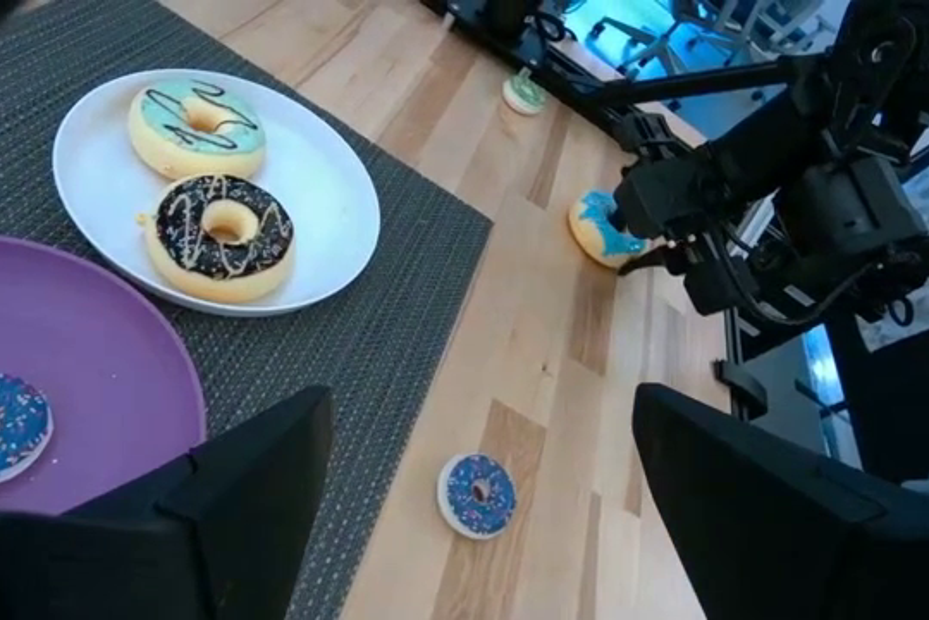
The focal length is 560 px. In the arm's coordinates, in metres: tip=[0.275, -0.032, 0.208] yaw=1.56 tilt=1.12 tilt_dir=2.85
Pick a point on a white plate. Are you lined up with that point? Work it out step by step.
White plate: pixel (327, 181)
Going straight down, the gripper lands at: (234, 618)
Gap right in the picture ~ -0.003 m
Gap up in the picture ~ 0.285 m
Picture right, in the arm's axes = (cos(yaw), sin(yaw)) = (cos(1.56), sin(1.56)) = (0.011, 1.000)
Picture up, in the arm's axes = (-sin(yaw), cos(yaw)) = (-1.000, 0.011)
Move = gap right * picture right + gap up * picture up = -0.003 * (0.011, 1.000) + 0.285 * (-1.000, 0.011) = (-0.285, 0.000) m
Target = tip + move = (0.275, -0.032) + (-0.285, 0.000) = (-0.010, -0.032) m
Length of the move = sqrt((-0.285)**2 + 0.000**2) = 0.285 m
Lined up (within 0.02 m)? 0.285 >= 0.02, so no
